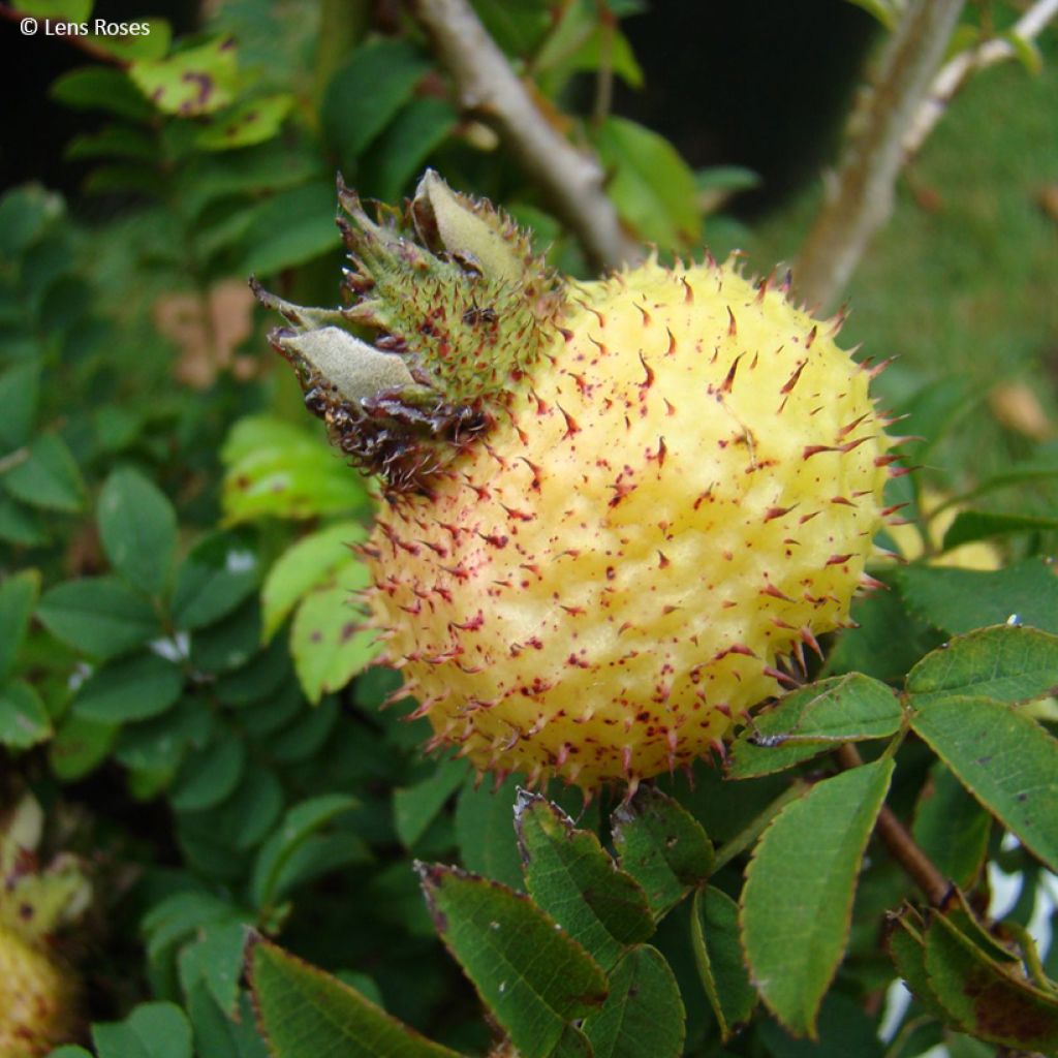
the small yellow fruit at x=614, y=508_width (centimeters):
3.9
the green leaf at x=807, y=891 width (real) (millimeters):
7
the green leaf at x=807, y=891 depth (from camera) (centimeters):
11.6
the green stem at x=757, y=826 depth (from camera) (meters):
0.132
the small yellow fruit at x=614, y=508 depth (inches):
5.1
